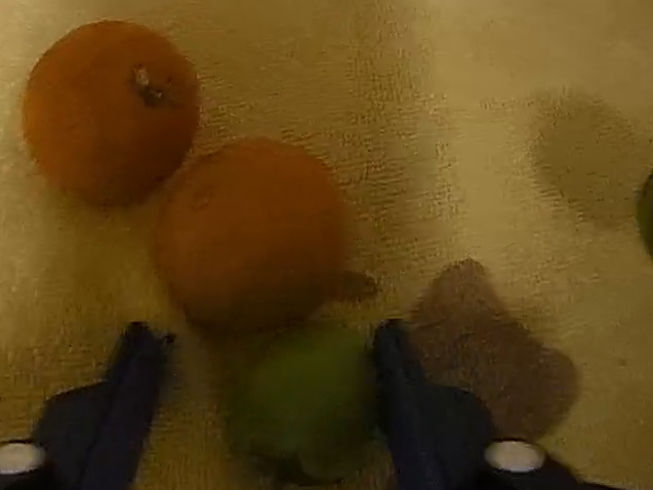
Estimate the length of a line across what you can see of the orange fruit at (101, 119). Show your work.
Physical size ~ 3.7 cm
Edge pixels: (45, 176), (173, 47)
Size in pixels = sqrt((173 - 45)**2 + (176 - 47)**2) = 182 px
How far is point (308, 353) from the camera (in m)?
0.108
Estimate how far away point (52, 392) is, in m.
0.110
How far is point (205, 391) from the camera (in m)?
0.116
